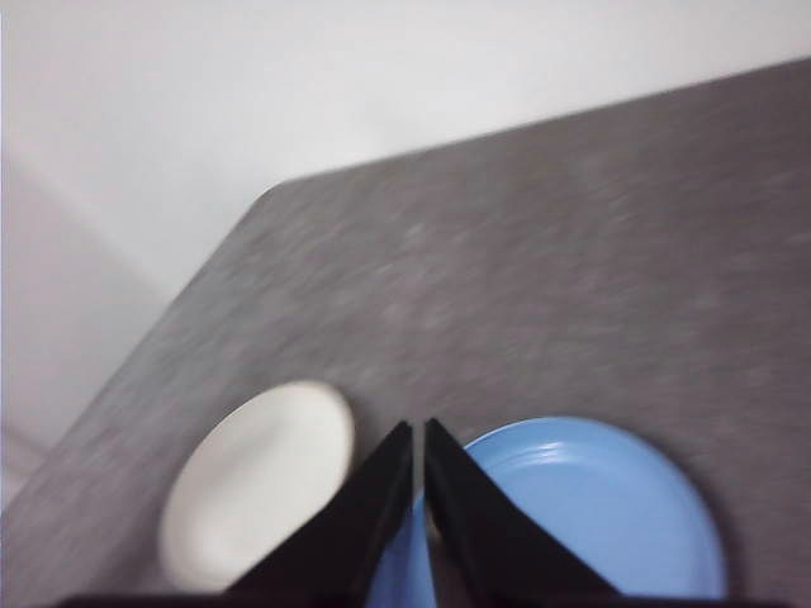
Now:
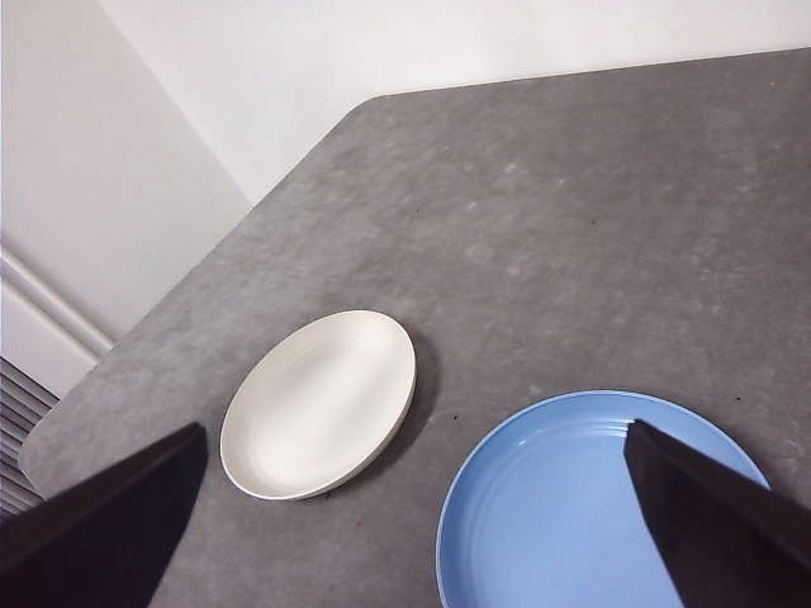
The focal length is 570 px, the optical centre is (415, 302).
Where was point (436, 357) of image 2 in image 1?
[371, 417]
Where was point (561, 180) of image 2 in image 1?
[461, 235]
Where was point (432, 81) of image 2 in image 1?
[331, 161]
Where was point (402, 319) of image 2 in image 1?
[333, 386]
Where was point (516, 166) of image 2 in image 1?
[419, 228]
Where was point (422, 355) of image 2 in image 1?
[357, 417]
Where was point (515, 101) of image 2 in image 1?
[409, 171]
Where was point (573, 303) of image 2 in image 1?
[488, 344]
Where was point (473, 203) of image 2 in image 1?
[385, 267]
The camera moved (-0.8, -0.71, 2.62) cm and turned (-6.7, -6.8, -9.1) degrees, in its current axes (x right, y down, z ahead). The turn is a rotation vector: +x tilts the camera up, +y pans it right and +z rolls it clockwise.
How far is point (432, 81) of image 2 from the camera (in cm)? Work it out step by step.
In image 1: (331, 161)
Lens distortion: small
Corrected for the turn = (331, 161) rotated by (6.7, 6.8, 9.1) degrees = (427, 83)
Parallax in x = 427 - 432 = -5 px, too small to triangulate
Depth by eye ~ 91.3 cm
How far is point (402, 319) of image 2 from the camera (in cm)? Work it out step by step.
In image 1: (333, 386)
Lens distortion: small
Corrected for the turn = (333, 386) rotated by (6.7, 6.8, 9.1) degrees = (395, 310)
Parallax in y = 310 - 319 = -9 px, too small to triangulate
Depth by eye ~ 58.0 cm
